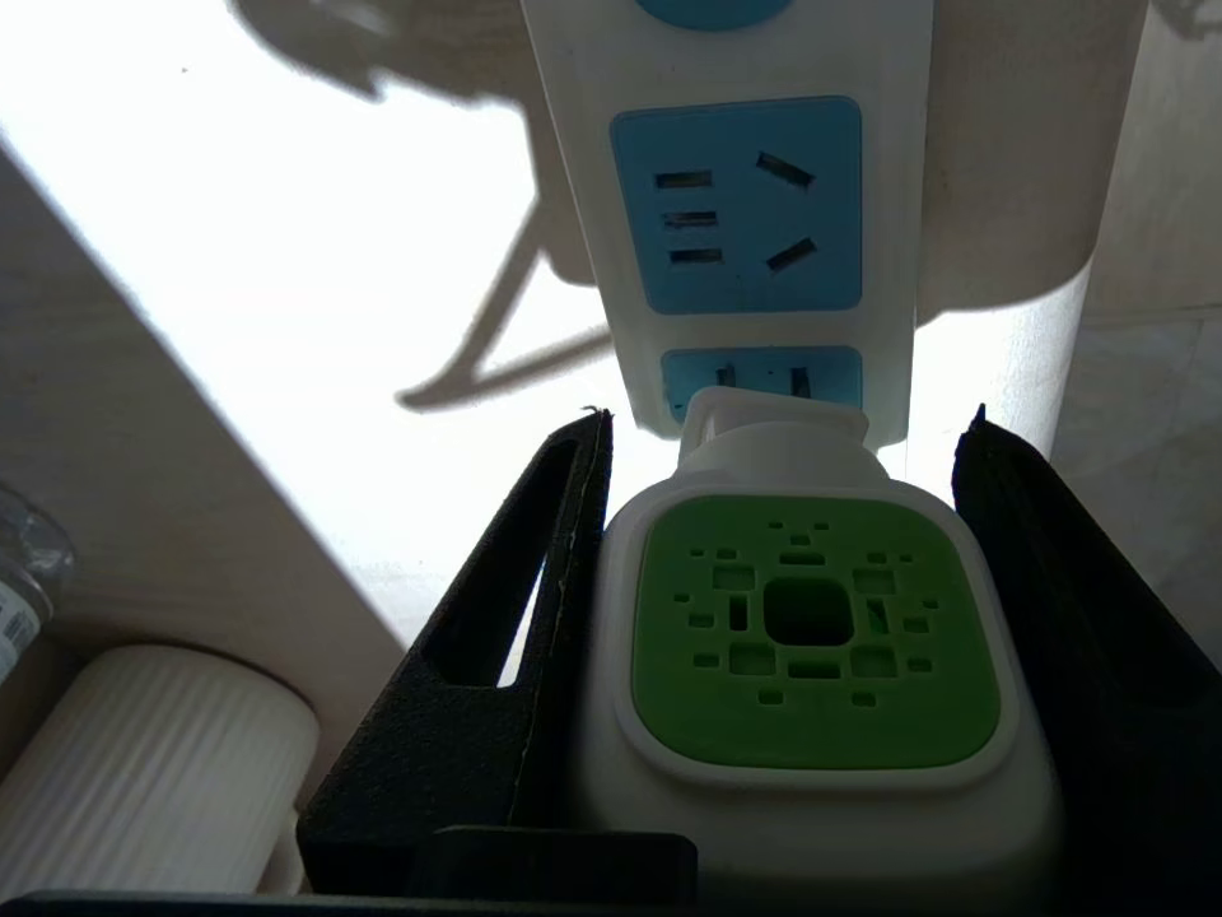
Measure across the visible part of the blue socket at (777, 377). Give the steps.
Physical size ~ 3.4 cm
Opposite edges: (664, 387), (860, 370)
Size in pixels = sqrt((860 - 664)**2 + (387 - 370)**2) = 197 px
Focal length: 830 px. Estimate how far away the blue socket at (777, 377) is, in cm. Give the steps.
Depth = focal length * physical size / size in pixels = 830 * 3.4 / 197 = 14.3 cm
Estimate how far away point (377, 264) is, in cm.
16.6
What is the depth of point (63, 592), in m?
0.256
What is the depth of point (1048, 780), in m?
0.078
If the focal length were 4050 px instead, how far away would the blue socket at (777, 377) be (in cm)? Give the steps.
Depth = focal length * physical size / size in pixels = 4050 * 3.4 / 197 = 69.9 cm
